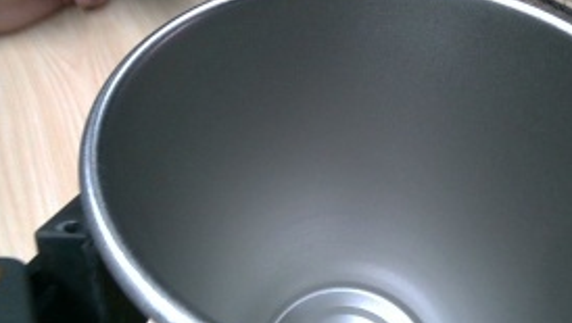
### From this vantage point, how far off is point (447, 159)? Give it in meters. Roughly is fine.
0.11 meters

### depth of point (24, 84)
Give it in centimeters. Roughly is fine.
35 centimeters

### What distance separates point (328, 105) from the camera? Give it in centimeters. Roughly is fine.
11 centimeters

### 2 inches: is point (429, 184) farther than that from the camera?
Yes

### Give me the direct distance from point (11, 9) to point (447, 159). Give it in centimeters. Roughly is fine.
40 centimeters

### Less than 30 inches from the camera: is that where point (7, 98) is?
Yes

